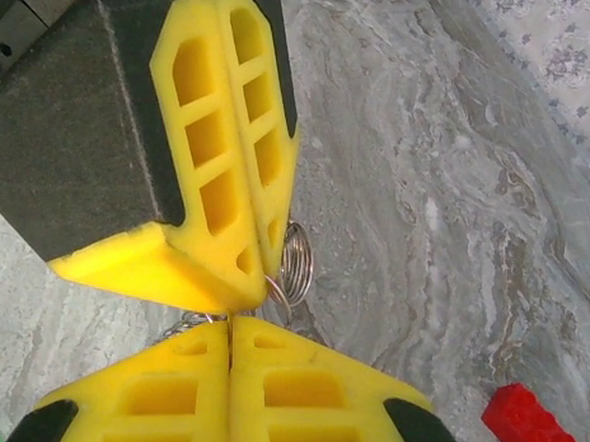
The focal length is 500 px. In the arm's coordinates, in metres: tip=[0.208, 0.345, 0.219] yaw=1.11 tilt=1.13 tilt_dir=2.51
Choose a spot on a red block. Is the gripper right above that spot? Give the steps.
Red block: pixel (518, 418)
Spot straight below the gripper: below the image
Gap right in the image ≈ 0.257 m
Gap up in the image ≈ 0.029 m
Image right, in the arm's axes = (cos(yaw), sin(yaw)) = (cos(1.11), sin(1.11)) = (0.445, 0.896)
Image up, in the arm's axes = (-sin(yaw), cos(yaw)) = (-0.896, 0.445)
Move = gap right * image right + gap up * image up = 0.257 * (0.445, 0.896) + 0.029 * (-0.896, 0.445) = (0.088, 0.243) m
Goal = tip + move = (0.208, 0.345) + (0.088, 0.243) = (0.296, 0.588) m
Length of the move = sqrt(0.088^2 + 0.243^2) = 0.258 m
Lined up (within 0.02 m)? 0.258 >= 0.02, so no
